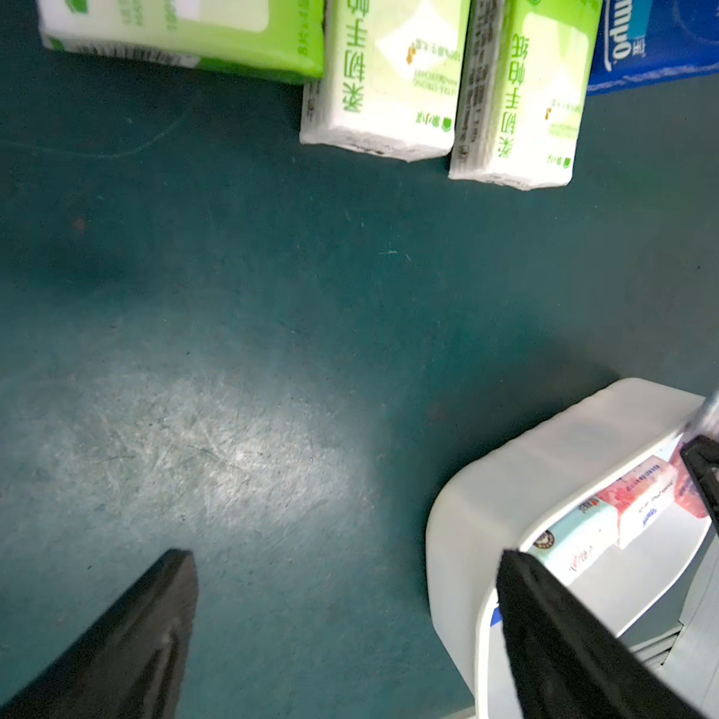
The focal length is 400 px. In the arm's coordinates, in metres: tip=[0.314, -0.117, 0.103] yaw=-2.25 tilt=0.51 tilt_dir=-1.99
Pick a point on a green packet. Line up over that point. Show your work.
Green packet: at (260, 38)
Going straight down, the gripper lands at: (246, 408)
Offset right in the picture ~ 0.007 m
Offset up in the picture ~ 0.117 m
Picture right, in the arm's axes = (cos(yaw), sin(yaw)) = (cos(-2.25), sin(-2.25)) = (-0.628, -0.778)
Picture up, in the arm's axes = (-sin(yaw), cos(yaw)) = (0.778, -0.628)
Move = offset right * picture right + offset up * picture up = 0.007 * (-0.628, -0.778) + 0.117 * (0.778, -0.628) = (0.087, -0.079) m
Goal = tip + move = (0.314, -0.117) + (0.087, -0.079) = (0.401, -0.196) m
Length of the move = sqrt(0.087**2 + (-0.079)**2) = 0.118 m
Lined up before moving (within 0.02 m)? 0.118 >= 0.02, so no
